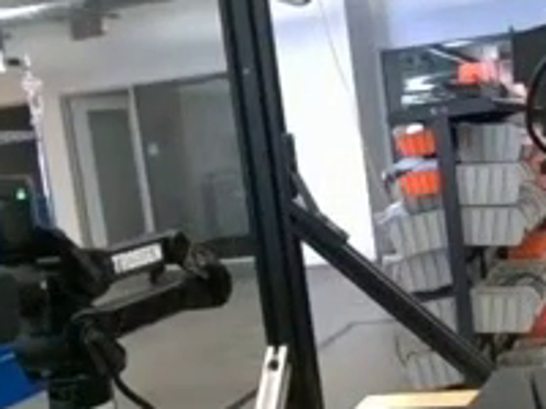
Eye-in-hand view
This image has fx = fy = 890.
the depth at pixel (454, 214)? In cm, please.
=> 256.8 centimetres or so.
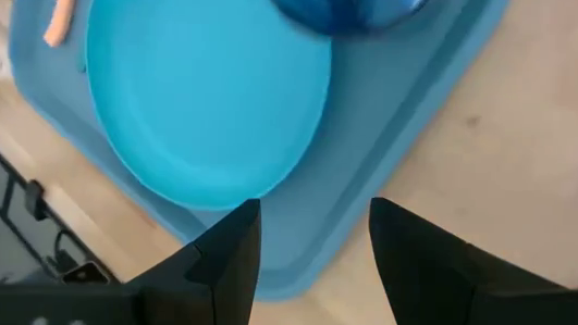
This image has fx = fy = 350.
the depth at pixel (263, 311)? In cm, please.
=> 34.9 centimetres or so.
